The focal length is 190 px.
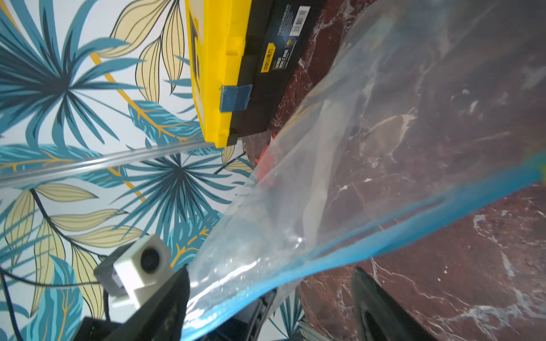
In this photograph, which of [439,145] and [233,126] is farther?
[233,126]

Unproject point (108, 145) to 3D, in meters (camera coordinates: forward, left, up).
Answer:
(0.664, 0.552, 0.071)

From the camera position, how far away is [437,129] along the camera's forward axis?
8.04 inches

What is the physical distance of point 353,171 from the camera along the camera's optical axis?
1.041 feet

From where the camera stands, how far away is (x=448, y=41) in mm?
181

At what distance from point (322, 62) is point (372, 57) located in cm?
9.4

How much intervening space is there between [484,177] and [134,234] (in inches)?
32.65

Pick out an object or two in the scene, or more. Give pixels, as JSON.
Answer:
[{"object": "blue zip strip", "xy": [384, 233]}]

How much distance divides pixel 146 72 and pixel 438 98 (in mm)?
601

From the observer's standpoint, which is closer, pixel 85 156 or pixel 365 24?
pixel 365 24

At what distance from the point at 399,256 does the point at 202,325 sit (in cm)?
27.1

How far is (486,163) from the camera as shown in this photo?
17.7cm

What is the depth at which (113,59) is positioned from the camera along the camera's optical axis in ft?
1.460

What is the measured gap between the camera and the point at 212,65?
0.991ft

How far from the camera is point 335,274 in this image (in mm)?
428

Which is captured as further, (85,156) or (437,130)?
(85,156)

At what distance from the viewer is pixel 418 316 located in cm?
27.1

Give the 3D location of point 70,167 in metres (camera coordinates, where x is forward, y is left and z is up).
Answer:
(0.653, 0.674, 0.001)
